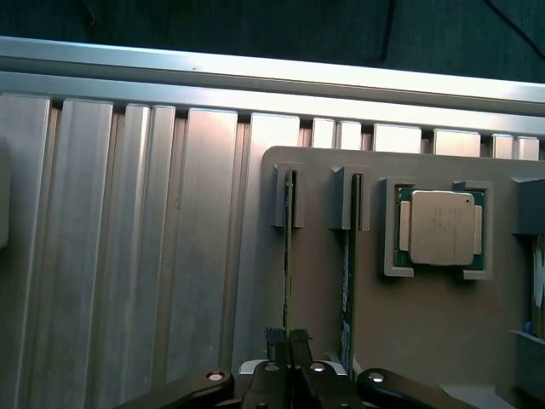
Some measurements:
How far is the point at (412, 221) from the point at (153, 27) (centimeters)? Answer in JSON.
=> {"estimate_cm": 115.1}
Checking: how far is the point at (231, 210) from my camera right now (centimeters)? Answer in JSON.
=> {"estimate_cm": 21.1}
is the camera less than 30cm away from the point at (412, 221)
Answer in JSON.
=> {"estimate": true}
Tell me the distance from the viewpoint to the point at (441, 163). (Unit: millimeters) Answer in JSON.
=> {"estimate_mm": 210}
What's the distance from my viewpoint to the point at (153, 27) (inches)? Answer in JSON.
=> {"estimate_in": 42.0}
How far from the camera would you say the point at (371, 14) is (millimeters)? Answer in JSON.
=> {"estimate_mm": 1108}
